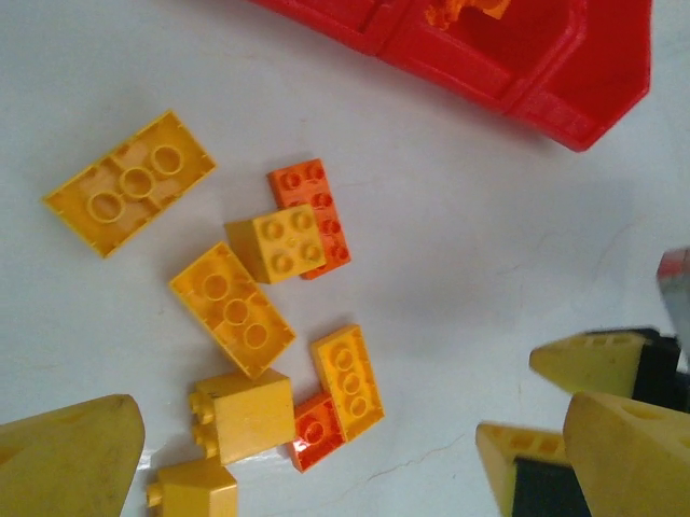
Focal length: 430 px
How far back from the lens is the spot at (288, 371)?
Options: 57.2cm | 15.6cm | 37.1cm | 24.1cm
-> 24.1cm
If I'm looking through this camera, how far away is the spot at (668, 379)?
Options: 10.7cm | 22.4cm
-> 22.4cm
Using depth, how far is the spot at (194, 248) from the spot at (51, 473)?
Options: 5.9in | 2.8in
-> 5.9in
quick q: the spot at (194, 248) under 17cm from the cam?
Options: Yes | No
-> No
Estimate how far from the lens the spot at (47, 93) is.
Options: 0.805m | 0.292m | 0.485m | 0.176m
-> 0.176m
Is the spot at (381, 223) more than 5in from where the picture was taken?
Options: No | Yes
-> Yes
